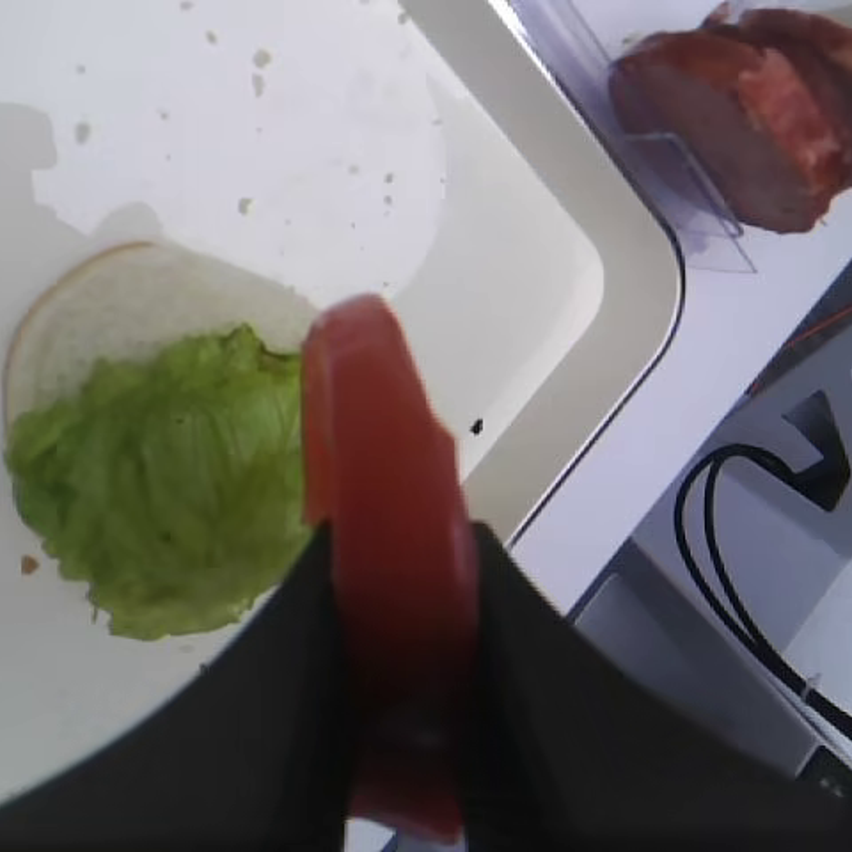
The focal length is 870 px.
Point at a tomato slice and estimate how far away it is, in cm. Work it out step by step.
Pixel: (380, 457)
Edge pixels: (332, 579), (474, 557)
Size in pixels = sqrt((474 - 332)^2 + (579 - 557)^2) = 144 px
Real size: about 1.7 cm
Depth = focal length * real size / size in pixels = 870 * 1.7 / 144 = 10.3 cm
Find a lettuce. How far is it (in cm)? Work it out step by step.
Pixel: (158, 480)
Edge pixels: (142, 363), (203, 630)
Size in pixels = sqrt((203 - 142)^2 + (630 - 363)^2) = 274 px
Real size: about 6.6 cm
Depth = focal length * real size / size in pixels = 870 * 6.6 / 274 = 21.0 cm
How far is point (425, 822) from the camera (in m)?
0.109
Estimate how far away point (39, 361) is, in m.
0.194
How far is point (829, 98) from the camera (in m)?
0.202
